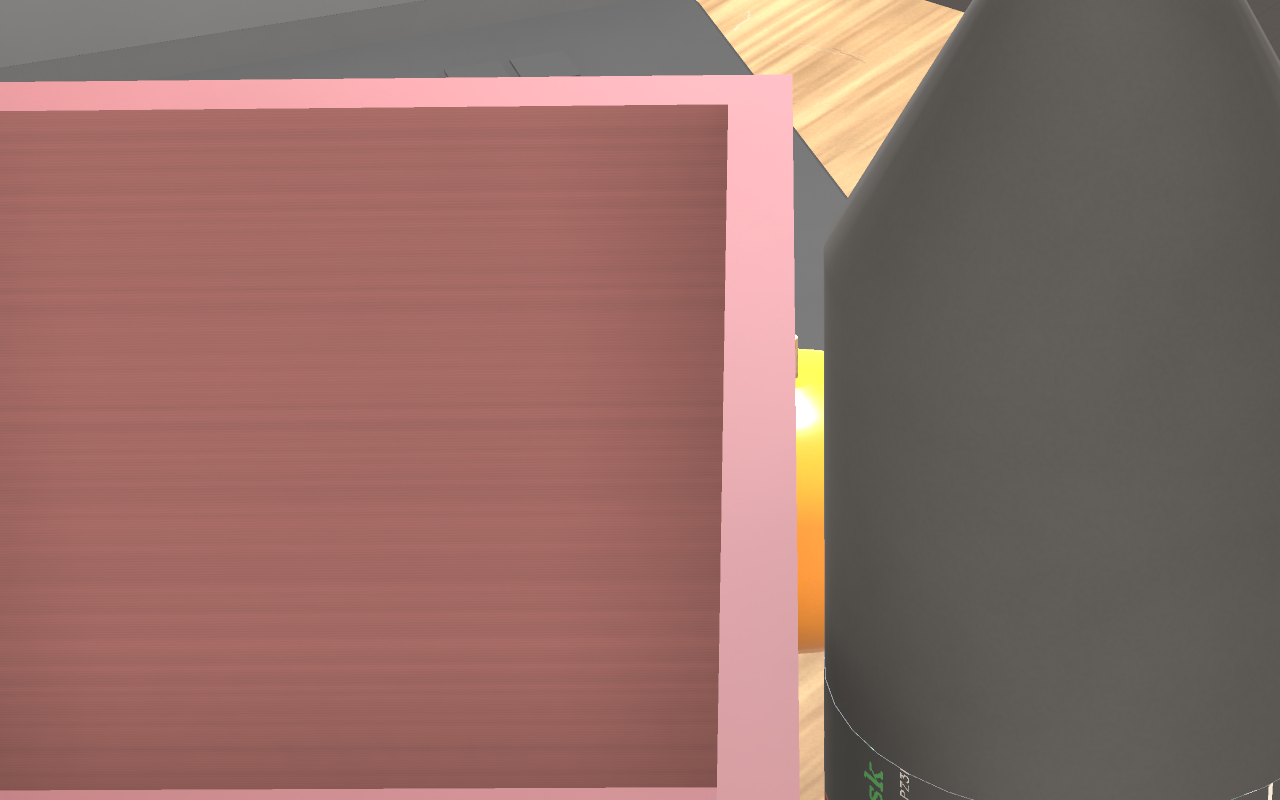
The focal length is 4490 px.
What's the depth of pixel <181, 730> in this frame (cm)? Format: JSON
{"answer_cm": 97}

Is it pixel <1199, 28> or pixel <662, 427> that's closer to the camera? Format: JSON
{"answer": "pixel <1199, 28>"}

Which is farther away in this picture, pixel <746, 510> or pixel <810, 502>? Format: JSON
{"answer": "pixel <810, 502>"}

